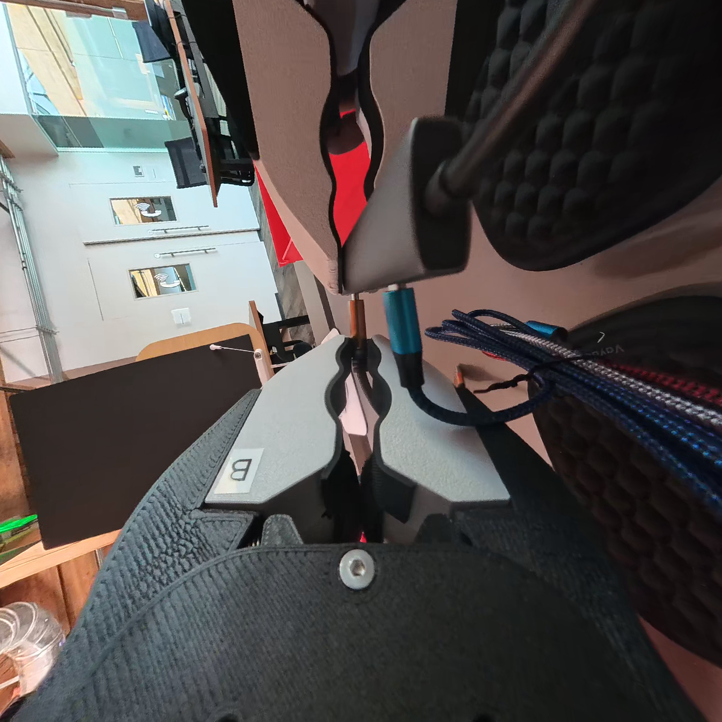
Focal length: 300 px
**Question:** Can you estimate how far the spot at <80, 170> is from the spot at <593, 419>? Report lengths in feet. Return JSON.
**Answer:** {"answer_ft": 21.2}

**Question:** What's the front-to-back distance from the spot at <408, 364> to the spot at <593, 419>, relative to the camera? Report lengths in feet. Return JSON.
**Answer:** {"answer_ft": 0.3}

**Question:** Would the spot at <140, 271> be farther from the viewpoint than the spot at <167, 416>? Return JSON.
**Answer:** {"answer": true}

